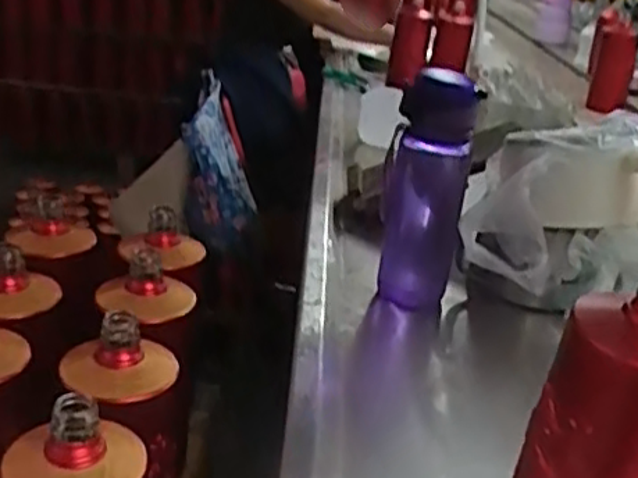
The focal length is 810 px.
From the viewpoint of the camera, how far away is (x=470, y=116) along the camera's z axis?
799 mm

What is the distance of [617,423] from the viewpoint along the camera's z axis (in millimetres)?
438

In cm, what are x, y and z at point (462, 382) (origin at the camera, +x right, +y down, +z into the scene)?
(12.9, 13.0, 73.3)

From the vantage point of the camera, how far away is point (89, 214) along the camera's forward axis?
200.4 centimetres

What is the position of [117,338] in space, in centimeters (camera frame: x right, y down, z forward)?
(-13.8, 6.8, 55.6)

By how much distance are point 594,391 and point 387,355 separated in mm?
338

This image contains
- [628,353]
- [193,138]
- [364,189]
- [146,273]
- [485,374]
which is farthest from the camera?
[193,138]

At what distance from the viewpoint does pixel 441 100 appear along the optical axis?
2.560ft

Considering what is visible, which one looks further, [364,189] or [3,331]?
[364,189]

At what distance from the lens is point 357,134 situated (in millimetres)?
1361

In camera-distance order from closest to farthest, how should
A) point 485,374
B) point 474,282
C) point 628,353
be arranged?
1. point 628,353
2. point 485,374
3. point 474,282

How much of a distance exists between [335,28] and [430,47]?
326 mm

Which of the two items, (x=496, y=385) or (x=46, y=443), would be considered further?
(x=496, y=385)

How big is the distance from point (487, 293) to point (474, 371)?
13.2 cm

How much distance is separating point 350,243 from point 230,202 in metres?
0.495

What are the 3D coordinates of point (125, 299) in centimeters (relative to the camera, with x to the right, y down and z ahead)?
(-15.5, 4.8, 65.1)

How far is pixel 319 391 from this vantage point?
26.38 inches

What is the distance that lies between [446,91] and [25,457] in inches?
20.00

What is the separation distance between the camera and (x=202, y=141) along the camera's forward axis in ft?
4.404

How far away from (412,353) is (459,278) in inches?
5.08

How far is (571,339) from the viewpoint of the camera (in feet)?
1.463

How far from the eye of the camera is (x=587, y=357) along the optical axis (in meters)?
0.442

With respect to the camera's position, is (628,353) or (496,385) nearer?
(628,353)
